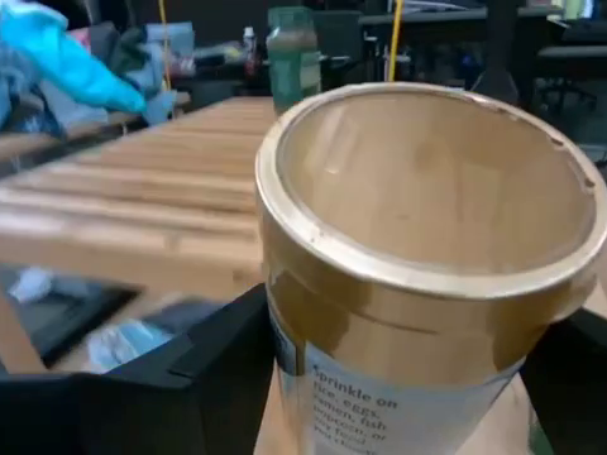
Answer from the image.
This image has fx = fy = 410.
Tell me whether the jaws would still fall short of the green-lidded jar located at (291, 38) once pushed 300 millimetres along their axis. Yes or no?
yes
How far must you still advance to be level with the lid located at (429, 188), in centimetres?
Around 0.6 centimetres forward.
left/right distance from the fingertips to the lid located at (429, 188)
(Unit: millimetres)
11 millimetres to the right.
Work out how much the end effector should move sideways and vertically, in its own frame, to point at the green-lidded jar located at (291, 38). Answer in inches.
The gripper should go 2.8 inches to the left and 3.9 inches up.
